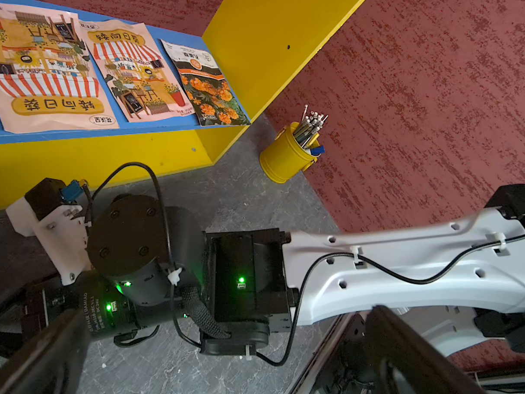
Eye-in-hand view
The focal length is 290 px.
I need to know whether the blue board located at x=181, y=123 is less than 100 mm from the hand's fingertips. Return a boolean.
false
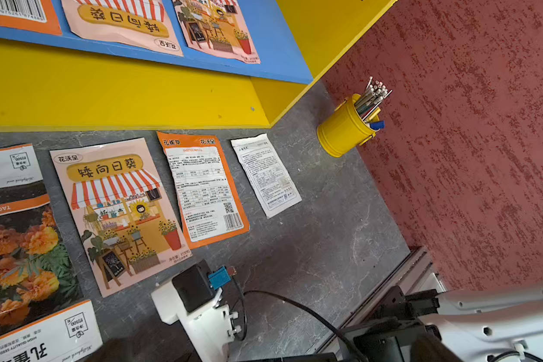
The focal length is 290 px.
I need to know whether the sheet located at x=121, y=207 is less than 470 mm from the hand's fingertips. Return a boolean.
true
